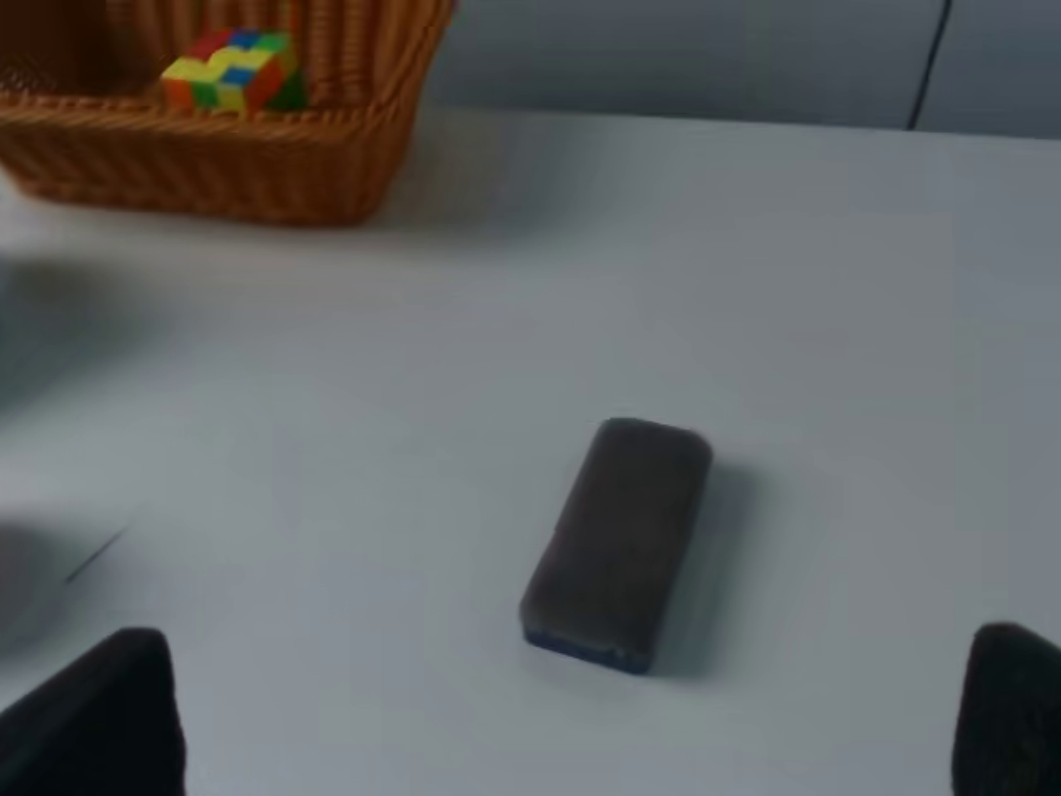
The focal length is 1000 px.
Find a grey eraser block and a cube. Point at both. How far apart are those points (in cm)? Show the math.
Grey eraser block: at (594, 601), depth ≈ 38.6 cm
Cube: at (241, 70), depth ≈ 59.9 cm
Offset in the image plane ≈ 33.7 cm
Depth offset = 59.9 - 38.6 = 21.3 cm
Distance = √(offset in the image plane² + depth offset²) = √(33.7² + 21.3²) = 39.9 cm
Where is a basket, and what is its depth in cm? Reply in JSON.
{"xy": [90, 136], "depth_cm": 53.2}
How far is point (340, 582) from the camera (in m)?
0.428
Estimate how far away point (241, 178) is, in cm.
54.8
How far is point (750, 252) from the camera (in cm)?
55.1
